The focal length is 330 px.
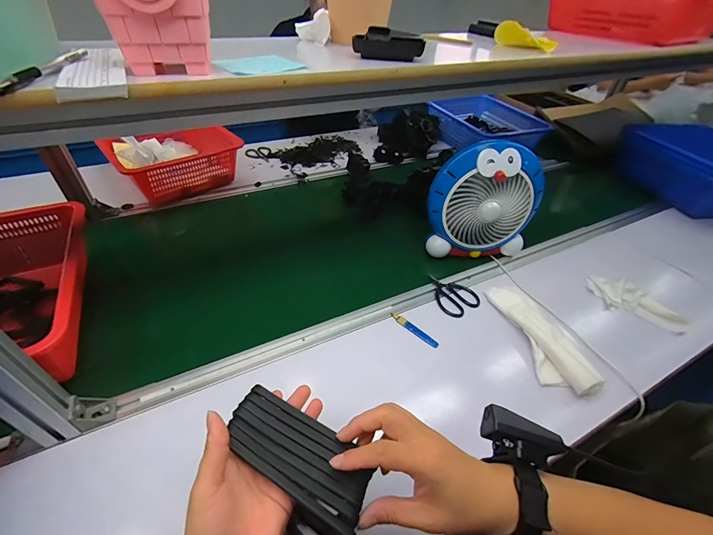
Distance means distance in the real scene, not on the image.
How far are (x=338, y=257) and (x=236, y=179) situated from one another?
389mm

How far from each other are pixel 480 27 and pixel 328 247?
68.9 centimetres

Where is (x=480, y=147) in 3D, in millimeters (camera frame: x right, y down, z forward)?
(252, -244, 682)

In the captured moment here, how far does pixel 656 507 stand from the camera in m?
0.317

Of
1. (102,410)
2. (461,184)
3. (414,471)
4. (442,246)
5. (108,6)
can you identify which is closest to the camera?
(414,471)

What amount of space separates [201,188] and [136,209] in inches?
6.42

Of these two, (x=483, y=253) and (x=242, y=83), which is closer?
(x=242, y=83)

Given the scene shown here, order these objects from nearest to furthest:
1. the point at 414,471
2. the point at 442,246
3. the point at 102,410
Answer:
1. the point at 414,471
2. the point at 102,410
3. the point at 442,246

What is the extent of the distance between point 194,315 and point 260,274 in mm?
236

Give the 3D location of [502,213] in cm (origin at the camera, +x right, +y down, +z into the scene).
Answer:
(29.6, -10.9, 68.2)

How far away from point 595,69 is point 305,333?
32.33 inches

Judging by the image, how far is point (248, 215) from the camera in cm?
99.9

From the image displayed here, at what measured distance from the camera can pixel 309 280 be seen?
1118mm

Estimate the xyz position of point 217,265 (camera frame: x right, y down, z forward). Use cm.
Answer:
(-43.7, -0.8, 102.9)

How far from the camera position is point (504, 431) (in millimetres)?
322

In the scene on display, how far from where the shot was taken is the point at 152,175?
0.778 meters

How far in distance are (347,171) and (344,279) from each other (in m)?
0.353

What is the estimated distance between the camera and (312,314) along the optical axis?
1.153m

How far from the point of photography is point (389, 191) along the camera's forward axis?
0.935 metres

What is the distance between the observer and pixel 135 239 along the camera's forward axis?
883mm

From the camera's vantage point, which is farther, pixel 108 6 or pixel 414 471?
pixel 108 6

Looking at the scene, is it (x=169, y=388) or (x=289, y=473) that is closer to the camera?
(x=289, y=473)

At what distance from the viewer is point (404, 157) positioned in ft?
3.588
